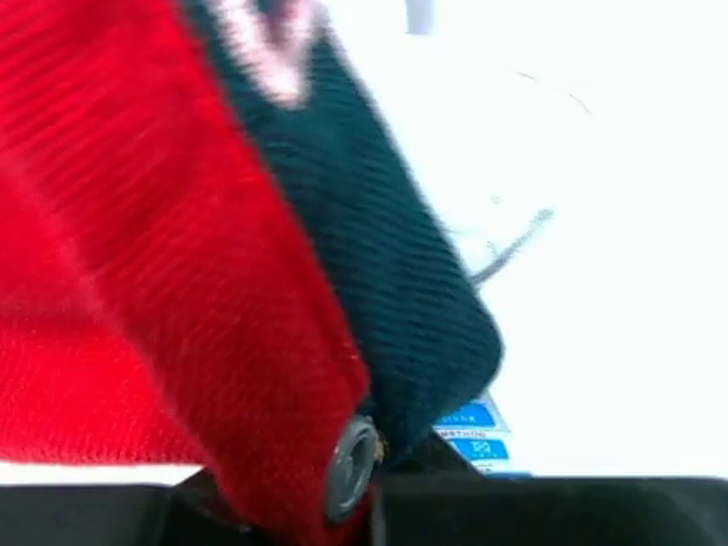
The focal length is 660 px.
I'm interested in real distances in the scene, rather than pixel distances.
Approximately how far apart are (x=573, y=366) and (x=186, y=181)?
300 millimetres

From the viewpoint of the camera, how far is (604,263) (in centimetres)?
34.0

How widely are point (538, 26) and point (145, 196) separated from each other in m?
0.285

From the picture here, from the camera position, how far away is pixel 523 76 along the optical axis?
326 millimetres

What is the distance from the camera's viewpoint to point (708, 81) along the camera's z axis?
32.0 cm

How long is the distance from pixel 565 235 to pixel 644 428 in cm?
11.6

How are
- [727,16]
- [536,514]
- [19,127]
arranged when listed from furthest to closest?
[727,16] → [19,127] → [536,514]

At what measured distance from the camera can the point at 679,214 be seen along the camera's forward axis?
33.2 centimetres

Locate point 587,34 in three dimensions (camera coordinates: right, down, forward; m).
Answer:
(0.110, -0.117, 0.324)

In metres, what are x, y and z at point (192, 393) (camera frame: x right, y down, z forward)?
(-0.023, 0.016, 0.088)

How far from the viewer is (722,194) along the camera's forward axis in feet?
1.075

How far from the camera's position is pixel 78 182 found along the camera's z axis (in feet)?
0.296

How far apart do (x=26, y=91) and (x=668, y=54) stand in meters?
0.312

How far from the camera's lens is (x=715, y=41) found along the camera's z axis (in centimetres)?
31.7

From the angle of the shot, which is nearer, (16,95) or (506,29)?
(16,95)

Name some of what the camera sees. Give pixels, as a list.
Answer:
- metal snap (349, 469)

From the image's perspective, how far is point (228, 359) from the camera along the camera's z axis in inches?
3.54

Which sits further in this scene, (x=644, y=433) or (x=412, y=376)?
(x=644, y=433)
